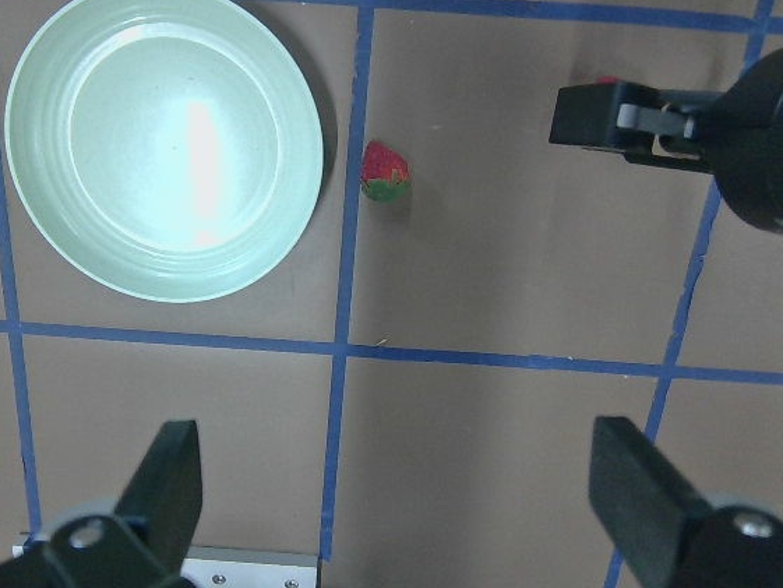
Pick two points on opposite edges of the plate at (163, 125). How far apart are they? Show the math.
Real size ≈ 19.5 cm
Opposite edges: (6, 141), (321, 141)
Apparent size = 321 - 6 = 315 px
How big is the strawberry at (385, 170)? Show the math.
Real size ≈ 3.4 cm
Opposite edges: (385, 147), (385, 200)
Apparent size = 200 - 147 = 53 px
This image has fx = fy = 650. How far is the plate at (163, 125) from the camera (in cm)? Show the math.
Depth = focal length * real size / apparent size = 650 * 19.5 / 315 = 40.2 cm
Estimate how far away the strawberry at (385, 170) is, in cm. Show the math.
Depth = focal length * real size / apparent size = 650 * 3.4 / 53 = 41.7 cm
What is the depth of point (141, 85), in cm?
40.7
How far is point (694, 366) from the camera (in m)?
0.470
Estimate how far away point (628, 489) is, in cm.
12.5
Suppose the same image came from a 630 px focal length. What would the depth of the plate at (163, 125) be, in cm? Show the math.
Depth = focal length * real size / apparent size = 630 * 19.5 / 315 = 39.0 cm
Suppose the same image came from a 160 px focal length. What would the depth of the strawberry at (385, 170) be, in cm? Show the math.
Depth = focal length * real size / apparent size = 160 * 3.4 / 53 = 10.3 cm
